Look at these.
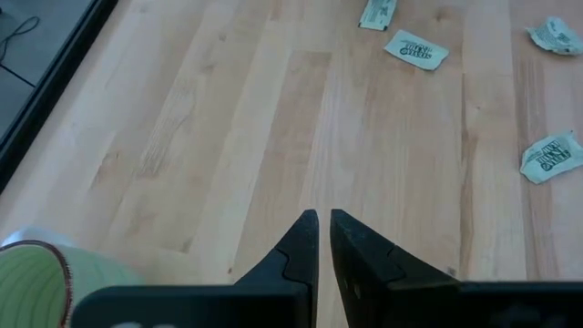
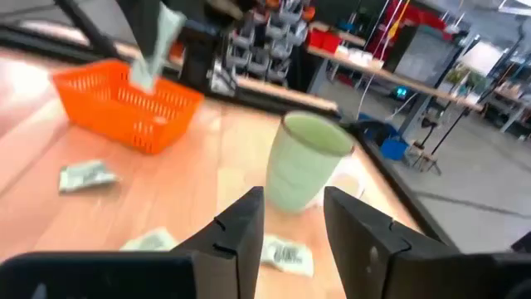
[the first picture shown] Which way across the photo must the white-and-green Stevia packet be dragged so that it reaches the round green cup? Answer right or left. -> Left.
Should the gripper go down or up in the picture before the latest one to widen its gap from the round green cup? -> Up.
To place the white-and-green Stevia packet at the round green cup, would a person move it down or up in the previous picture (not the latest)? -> Down.
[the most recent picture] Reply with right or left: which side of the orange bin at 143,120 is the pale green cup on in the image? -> Right.
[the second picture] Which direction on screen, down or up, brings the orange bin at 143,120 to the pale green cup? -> Down.
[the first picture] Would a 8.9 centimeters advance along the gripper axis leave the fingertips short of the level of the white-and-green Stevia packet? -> Yes.
